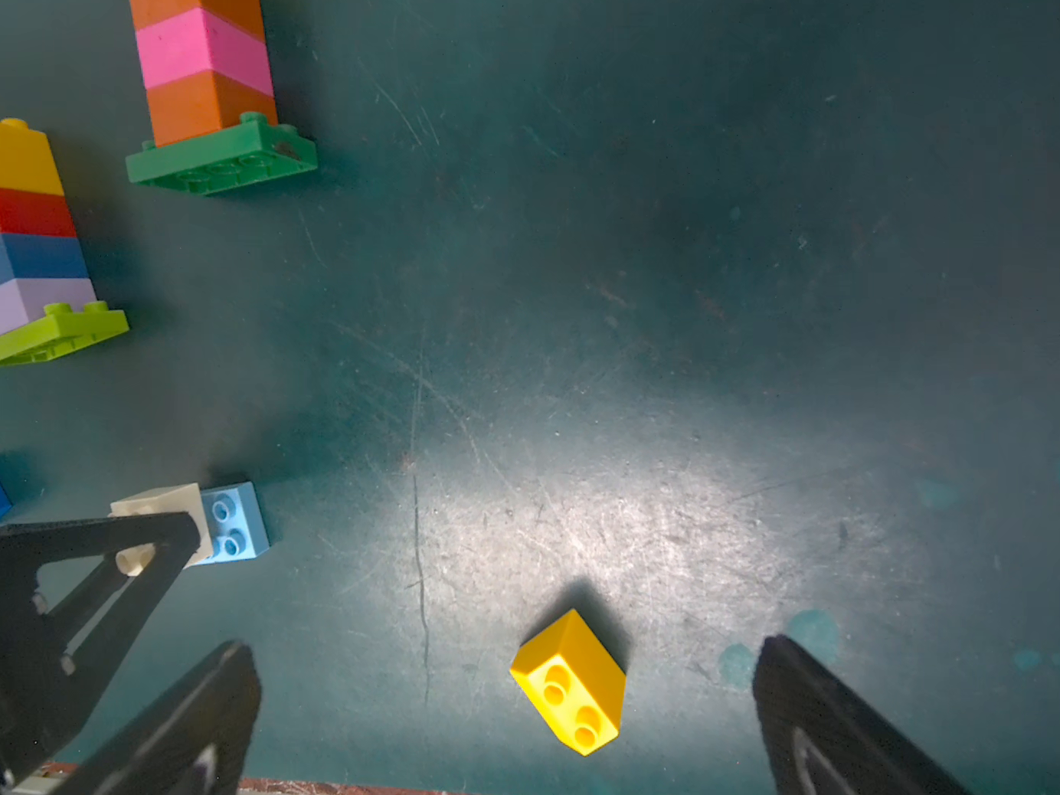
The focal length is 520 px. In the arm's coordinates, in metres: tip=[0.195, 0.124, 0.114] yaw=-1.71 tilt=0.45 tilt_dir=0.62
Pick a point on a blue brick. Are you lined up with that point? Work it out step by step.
Blue brick: pixel (11, 256)
Where the gripper would land: (587, 484)
Offset right in the image ≈ -0.250 m
Offset up in the image ≈ 0.080 m
Image right, in the arm's axes = (cos(yaw), sin(yaw)) = (cos(-1.71), sin(-1.71)) = (-0.139, -0.990)
Image up, in the arm's axes = (-sin(yaw), cos(yaw)) = (0.990, -0.139)
Move = offset right × image right + offset up × image up = -0.250 × (-0.139, -0.990) + 0.080 × (0.990, -0.139) = (0.114, 0.236) m
Target = tip + move = (0.195, 0.124) + (0.114, 0.236) = (0.309, 0.360) m
Distance to move = √(0.114² + 0.236²) = 0.262 m
Lined up (within 0.02 m)? 0.262 ≥ 0.02, so no
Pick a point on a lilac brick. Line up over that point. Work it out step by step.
Lilac brick: pixel (16, 301)
Where the gripper would land: (587, 484)
Offset right in the image ≈ -0.248 m
Offset up in the image ≈ 0.062 m
Image right, in the arm's axes = (cos(yaw), sin(yaw)) = (cos(-1.71), sin(-1.71)) = (-0.139, -0.990)
Image up, in the arm's axes = (-sin(yaw), cos(yaw)) = (0.990, -0.139)
Move = offset right × image right + offset up × image up = -0.248 × (-0.139, -0.990) + 0.062 × (0.990, -0.139) = (0.096, 0.237) m
Target = tip + move = (0.195, 0.124) + (0.096, 0.237) = (0.291, 0.361) m
Distance to move = √(0.096² + 0.237²) = 0.256 m
Lined up before the move (within 0.02 m)? 0.256 ≥ 0.02, so no
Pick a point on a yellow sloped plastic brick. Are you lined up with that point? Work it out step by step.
Yellow sloped plastic brick: pixel (567, 674)
Where the gripper would land: (587, 484)
Offset right in the image ≈ 0.000 m
Offset up in the image ≈ -0.056 m
Image right, in the arm's axes = (cos(yaw), sin(yaw)) = (cos(-1.71), sin(-1.71)) = (-0.139, -0.990)
Image up, in the arm's axes = (-sin(yaw), cos(yaw)) = (0.990, -0.139)
Move = offset right × image right + offset up × image up = 0.000 × (-0.139, -0.990) + (-0.056) × (0.990, -0.139) = (-0.055, 0.008) m
Target = tip + move = (0.195, 0.124) + (-0.055, 0.008) = (0.140, 0.132) m
Distance to move = √((-0.055)² + 0.008²) = 0.056 m
Lined up (within 0.02 m)? 0.056 ≥ 0.02, so no
